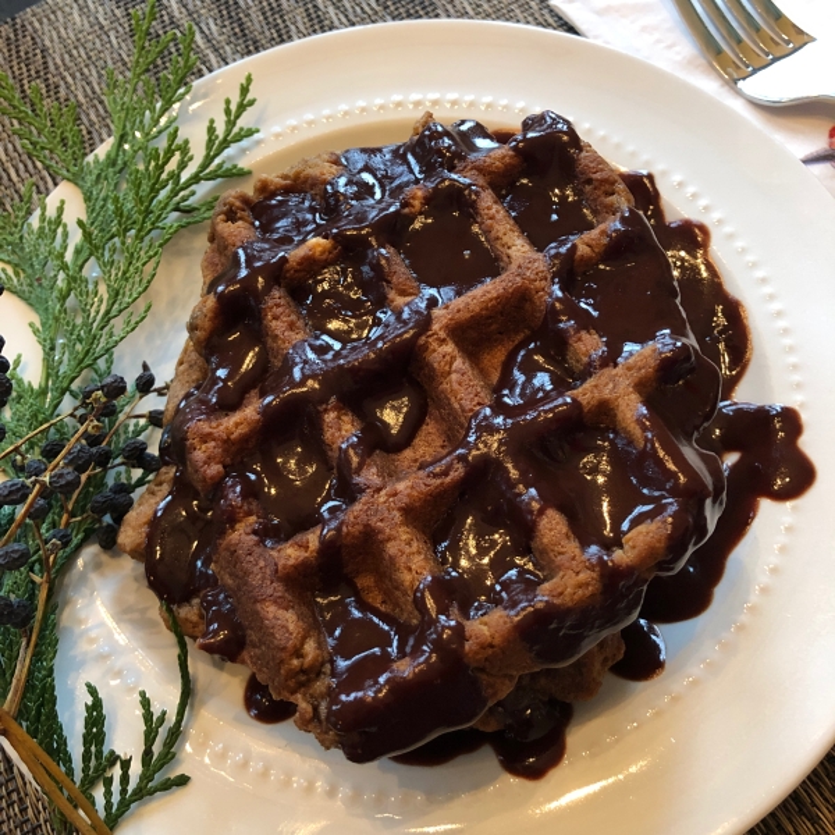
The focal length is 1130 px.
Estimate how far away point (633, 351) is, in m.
0.214
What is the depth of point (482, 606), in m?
0.199
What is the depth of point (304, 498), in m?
0.212
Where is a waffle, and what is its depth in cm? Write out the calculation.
Position in the image: (432, 436)
Endpoints: (315, 731), (549, 113)
Apparent size = √((549 - 315)² + (731 - 113)²) = 661 px
Physical size ≈ 12.5 cm
Distance = focal length × physical size / apparent size = 1130 × 12.5 / 661 = 21.4 cm
